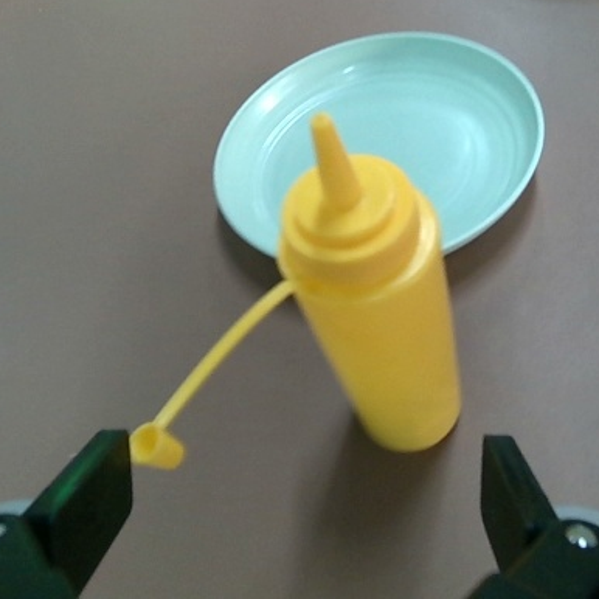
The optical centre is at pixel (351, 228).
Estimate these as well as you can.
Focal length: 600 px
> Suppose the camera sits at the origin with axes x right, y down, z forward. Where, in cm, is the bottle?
(0.2, 0.4, 15.6)
